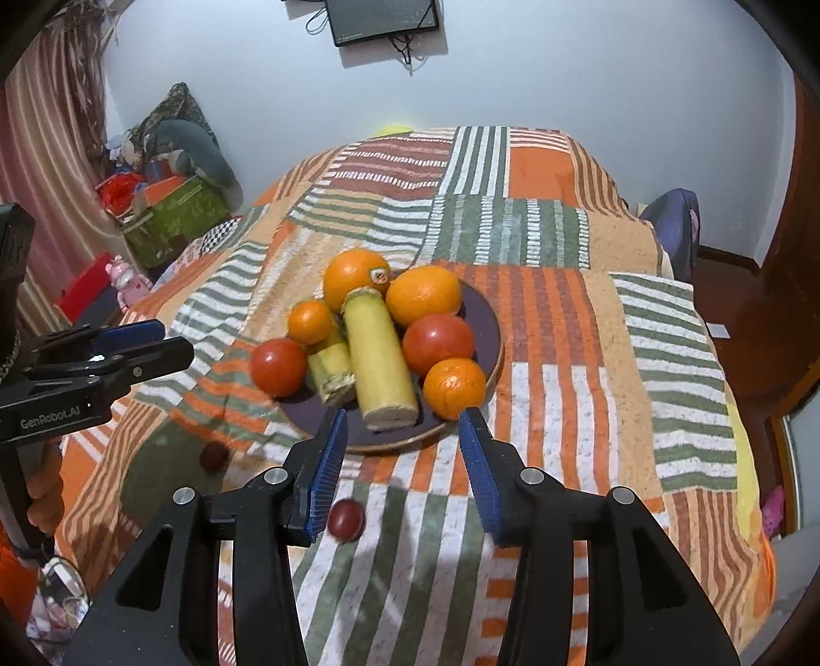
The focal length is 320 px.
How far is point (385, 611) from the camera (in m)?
0.12
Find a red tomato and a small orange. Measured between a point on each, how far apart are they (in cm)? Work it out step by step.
Red tomato: pixel (434, 338), depth ≈ 20.4 cm
Small orange: pixel (454, 382), depth ≈ 17.7 cm
Gap in the image plane ≈ 2.6 cm
Depth gap = 20.4 - 17.7 = 2.7 cm
Distance = √(gap in the image plane² + depth gap²) = √(2.6² + 2.7²) = 3.7 cm
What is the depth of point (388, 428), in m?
0.20
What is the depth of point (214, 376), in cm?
29.1
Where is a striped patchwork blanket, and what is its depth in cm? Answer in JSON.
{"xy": [610, 389], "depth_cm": 19.6}
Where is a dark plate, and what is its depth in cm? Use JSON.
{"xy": [303, 408], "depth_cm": 22.7}
